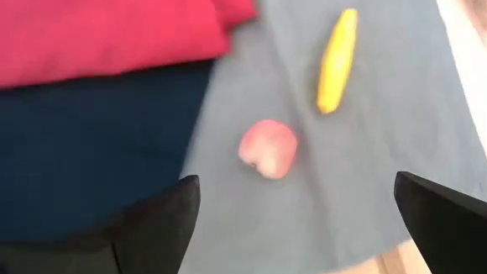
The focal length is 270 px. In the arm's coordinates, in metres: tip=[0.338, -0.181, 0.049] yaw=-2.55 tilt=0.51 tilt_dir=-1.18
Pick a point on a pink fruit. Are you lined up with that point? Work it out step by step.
Pink fruit: pixel (268, 148)
Spot straight below the gripper: (277, 183)
Gap right in the picture ~ -0.009 m
Gap up in the picture ~ 0.019 m
Picture right, in the arm's axes = (cos(yaw), sin(yaw)) = (cos(-2.55), sin(-2.55)) = (-0.830, -0.558)
Picture up, in the arm's axes = (-sin(yaw), cos(yaw)) = (0.558, -0.830)
Move = gap right * picture right + gap up * picture up = -0.009 * (-0.830, -0.558) + 0.019 * (0.558, -0.830) = (0.018, -0.011) m
Target = tip + move = (0.338, -0.181) + (0.018, -0.011) = (0.356, -0.192) m
Distance to move = sqrt(0.018**2 + (-0.011)**2) = 0.021 m
Lined up (within 0.02 m)? 0.021 >= 0.02, so no
